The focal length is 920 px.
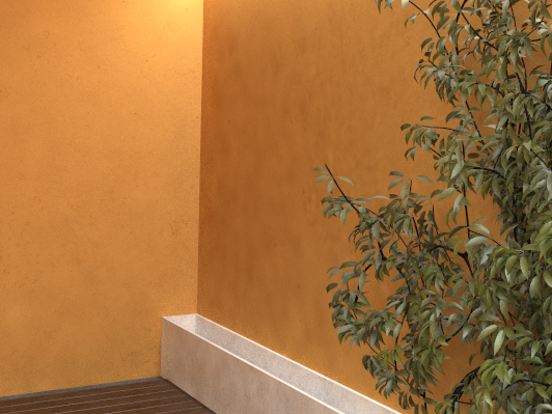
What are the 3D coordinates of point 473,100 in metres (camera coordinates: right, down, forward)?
(0.81, -0.44, 3.72)

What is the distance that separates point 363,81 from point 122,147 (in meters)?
2.19

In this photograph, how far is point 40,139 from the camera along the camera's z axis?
591 centimetres

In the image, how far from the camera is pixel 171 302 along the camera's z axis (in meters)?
6.39

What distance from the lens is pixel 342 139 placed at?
4.67 metres

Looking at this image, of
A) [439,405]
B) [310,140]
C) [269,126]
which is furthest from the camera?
[269,126]

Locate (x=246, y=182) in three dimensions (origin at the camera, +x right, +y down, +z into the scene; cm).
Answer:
(-18, -16, 573)

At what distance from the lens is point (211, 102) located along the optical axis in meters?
6.20

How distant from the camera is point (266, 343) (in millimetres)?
5520

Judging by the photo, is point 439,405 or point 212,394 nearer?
point 439,405

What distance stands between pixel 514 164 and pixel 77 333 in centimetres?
386

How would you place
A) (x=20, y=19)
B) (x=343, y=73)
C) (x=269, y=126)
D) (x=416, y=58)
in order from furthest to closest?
(x=20, y=19), (x=269, y=126), (x=343, y=73), (x=416, y=58)

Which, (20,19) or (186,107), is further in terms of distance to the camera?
(186,107)

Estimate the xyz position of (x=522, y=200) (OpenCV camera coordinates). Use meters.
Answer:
(0.81, -0.02, 2.96)

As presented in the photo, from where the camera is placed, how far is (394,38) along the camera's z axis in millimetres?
4229

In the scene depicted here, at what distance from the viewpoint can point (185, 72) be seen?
20.6 feet

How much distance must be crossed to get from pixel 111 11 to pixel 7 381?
2.40 meters

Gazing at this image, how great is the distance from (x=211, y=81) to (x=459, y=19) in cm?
269

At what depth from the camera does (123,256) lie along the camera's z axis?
245 inches

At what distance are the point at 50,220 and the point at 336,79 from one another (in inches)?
88.8

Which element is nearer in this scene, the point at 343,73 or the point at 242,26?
the point at 343,73

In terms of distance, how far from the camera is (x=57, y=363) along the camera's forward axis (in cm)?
609

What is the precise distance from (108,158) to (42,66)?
709 mm
